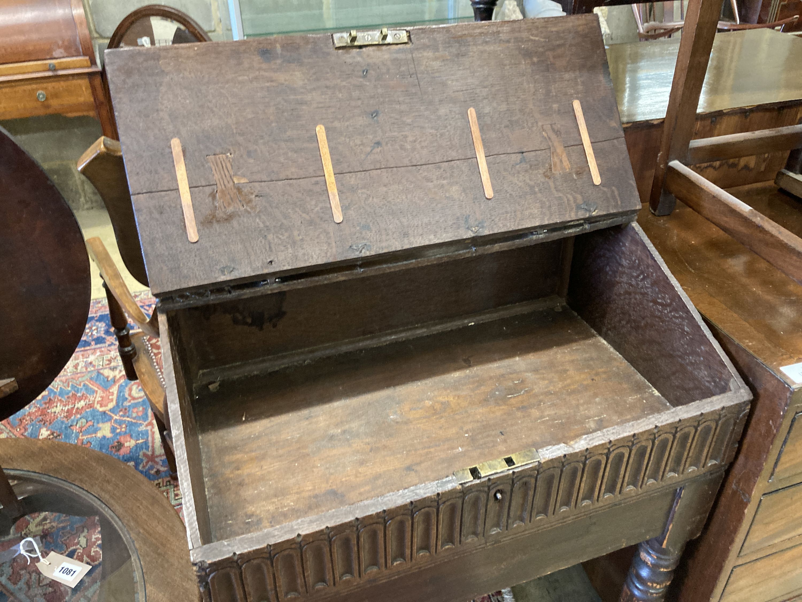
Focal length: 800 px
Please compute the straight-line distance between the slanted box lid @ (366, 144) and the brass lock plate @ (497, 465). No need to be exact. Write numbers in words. forty-two centimetres
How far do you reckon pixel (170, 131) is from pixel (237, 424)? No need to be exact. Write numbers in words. thirty-nine centimetres
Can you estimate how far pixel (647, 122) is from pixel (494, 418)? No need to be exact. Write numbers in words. fifty-six centimetres
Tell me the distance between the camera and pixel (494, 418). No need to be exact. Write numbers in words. one hundred nine centimetres
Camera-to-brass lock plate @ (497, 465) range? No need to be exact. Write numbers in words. ninety centimetres
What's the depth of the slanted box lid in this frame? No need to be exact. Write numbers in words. one hundred one centimetres
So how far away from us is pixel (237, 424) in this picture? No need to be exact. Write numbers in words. one hundred eight centimetres
